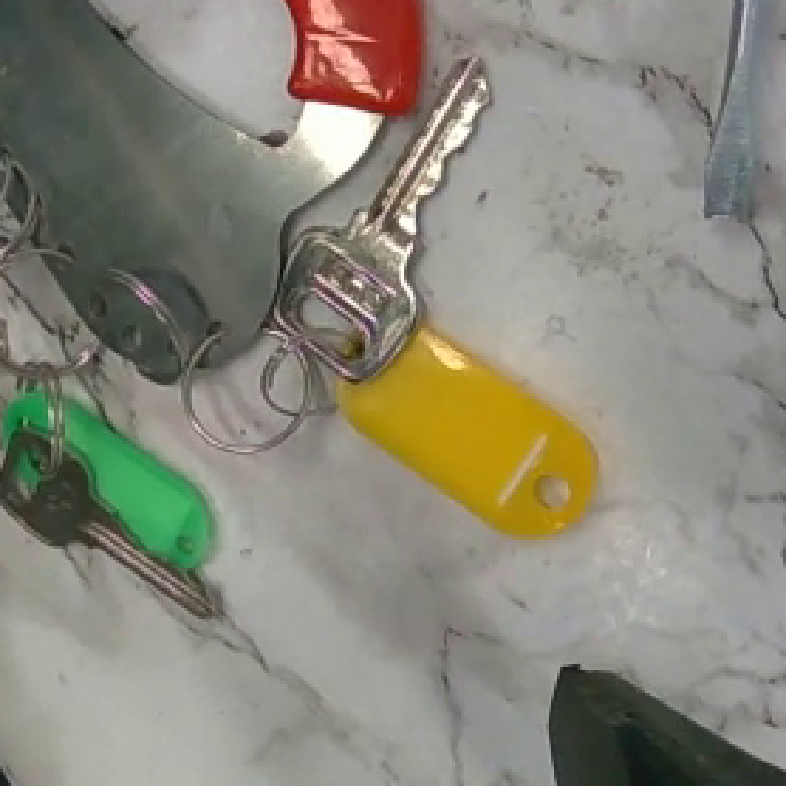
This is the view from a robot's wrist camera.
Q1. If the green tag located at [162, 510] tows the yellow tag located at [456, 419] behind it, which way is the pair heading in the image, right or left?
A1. left

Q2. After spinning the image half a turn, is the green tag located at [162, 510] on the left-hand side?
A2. no

